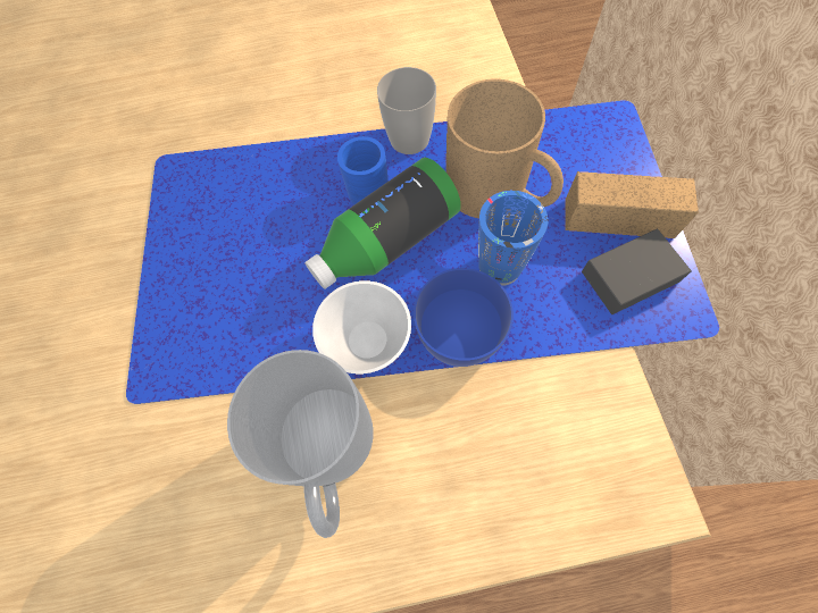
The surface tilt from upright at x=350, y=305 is 31 degrees.
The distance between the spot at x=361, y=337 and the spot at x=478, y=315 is 11 cm.
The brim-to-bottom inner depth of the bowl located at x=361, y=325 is 4 cm.
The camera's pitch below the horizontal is 67 degrees.
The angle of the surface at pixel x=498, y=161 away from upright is 0 degrees.
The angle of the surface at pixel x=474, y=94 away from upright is 0 degrees.
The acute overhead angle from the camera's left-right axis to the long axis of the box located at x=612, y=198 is 7 degrees.
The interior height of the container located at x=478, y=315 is 3 cm.
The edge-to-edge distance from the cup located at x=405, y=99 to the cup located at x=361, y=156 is 3 cm.
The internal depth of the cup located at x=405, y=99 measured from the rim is 6 cm.
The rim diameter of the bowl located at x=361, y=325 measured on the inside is 8 cm.
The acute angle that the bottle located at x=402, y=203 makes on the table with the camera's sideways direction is 39 degrees.
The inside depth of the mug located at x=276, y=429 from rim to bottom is 10 cm.
